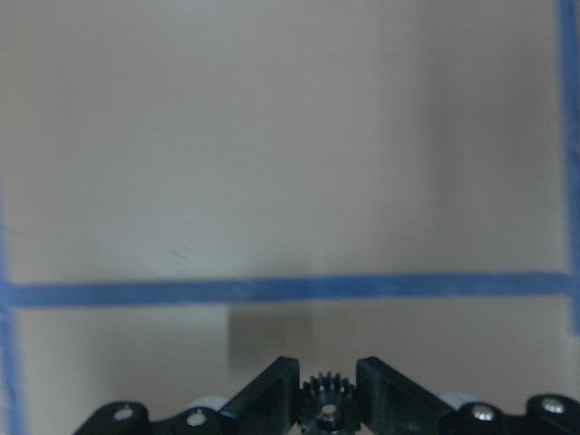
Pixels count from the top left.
What's the depth of the point at (224, 329) in this frame? Roughly is fine.
188 mm
How far is the point at (257, 299) from me, looking through this camera? Roughly is fine.
186 mm
Please tell me the depth of the point at (445, 268) as seen from the camera. Roughly is fine.
182 mm
The point at (5, 379): less than 350 mm from camera? (Y/N)
Y
Is the point at (511, 279) out past 100 mm from the camera? (Y/N)
Y
Taking depth into account, what's the distance between the point at (511, 279) and the point at (139, 217)? Roughly is fine.
165 mm
How far is the point at (139, 217) from me, looking through this camera? Roughly is fine.
187 mm
How far from the point at (445, 268) is the point at (5, 379)? Roughly is fine.
206 mm
